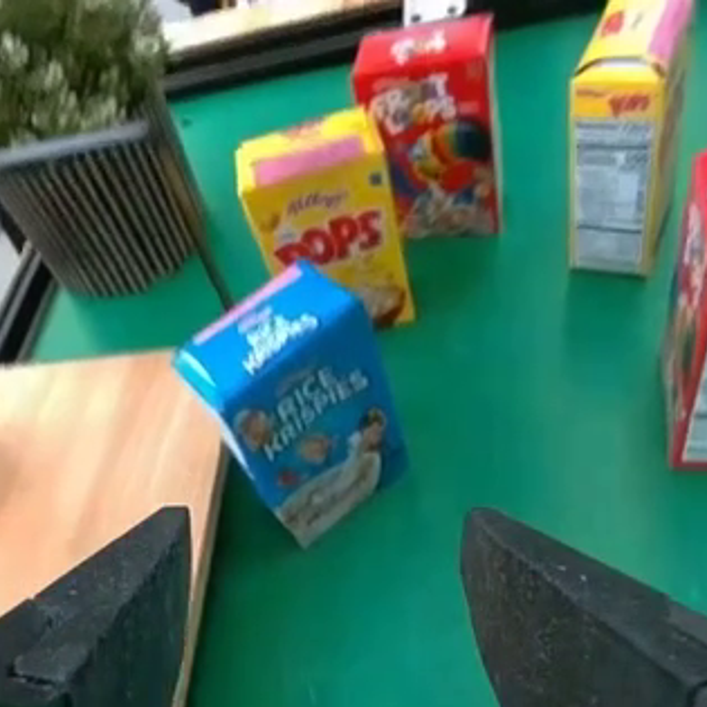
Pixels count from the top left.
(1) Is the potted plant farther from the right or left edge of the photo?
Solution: Right.
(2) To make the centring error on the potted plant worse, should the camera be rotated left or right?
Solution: Right.
